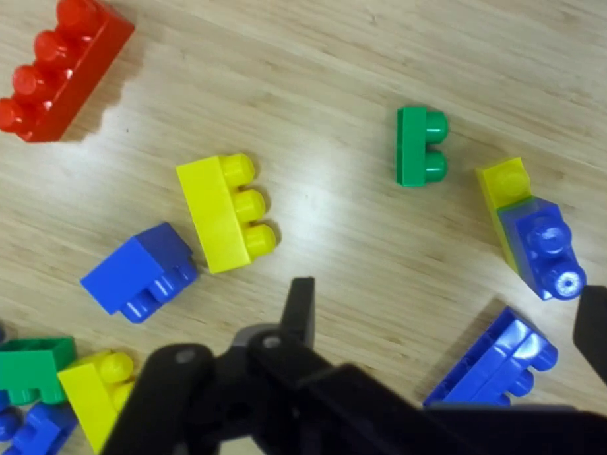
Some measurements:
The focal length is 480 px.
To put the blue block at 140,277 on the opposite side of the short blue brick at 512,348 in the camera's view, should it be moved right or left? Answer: right
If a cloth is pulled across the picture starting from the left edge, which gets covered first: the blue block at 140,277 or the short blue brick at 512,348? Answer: the blue block
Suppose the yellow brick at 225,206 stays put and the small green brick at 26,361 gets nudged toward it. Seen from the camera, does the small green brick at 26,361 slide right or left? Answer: right
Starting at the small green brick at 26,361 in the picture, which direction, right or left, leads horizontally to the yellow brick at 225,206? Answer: right
